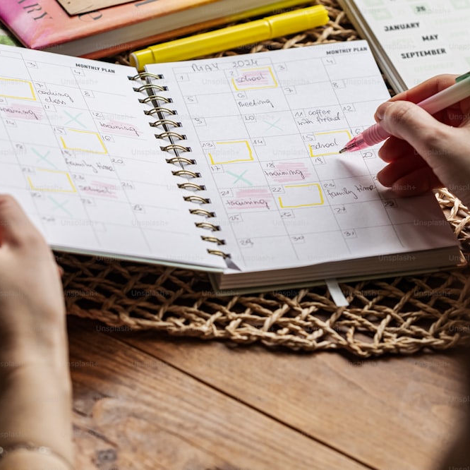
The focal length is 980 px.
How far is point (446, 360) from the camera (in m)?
0.560
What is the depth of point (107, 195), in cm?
55.6
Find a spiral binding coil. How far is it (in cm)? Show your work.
Position in the image: (176, 151)
Edge pixels: (142, 72), (221, 257)
Apparent span = sqrt((221 - 142)^2 + (257 - 72)^2) = 201 px
True span: about 12.6 cm
Distance = focal length * true span / apparent span = 980 * 12.6 / 201 = 61.4 cm
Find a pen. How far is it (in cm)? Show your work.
Position in the image: (231, 37)
Edge pixels: (129, 61), (327, 13)
Apparent span = sqrt((327 - 129)^2 + (61 - 13)^2) = 204 px
True span: about 14.2 cm
Distance = focal length * true span / apparent span = 980 * 14.2 / 204 = 68.2 cm
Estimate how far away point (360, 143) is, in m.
0.616
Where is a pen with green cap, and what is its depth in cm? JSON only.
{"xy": [447, 96], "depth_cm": 58.7}
